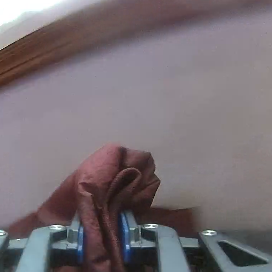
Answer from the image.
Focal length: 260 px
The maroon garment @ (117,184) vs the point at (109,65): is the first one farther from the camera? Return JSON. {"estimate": false}
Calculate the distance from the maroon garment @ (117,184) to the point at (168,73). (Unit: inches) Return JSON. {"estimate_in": 11.9}
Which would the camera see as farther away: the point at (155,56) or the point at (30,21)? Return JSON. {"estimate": "point at (30,21)"}
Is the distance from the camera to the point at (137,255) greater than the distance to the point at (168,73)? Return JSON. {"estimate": false}
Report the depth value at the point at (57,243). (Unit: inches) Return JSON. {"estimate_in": 3.5}
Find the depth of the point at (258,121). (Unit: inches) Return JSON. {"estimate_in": 14.9}
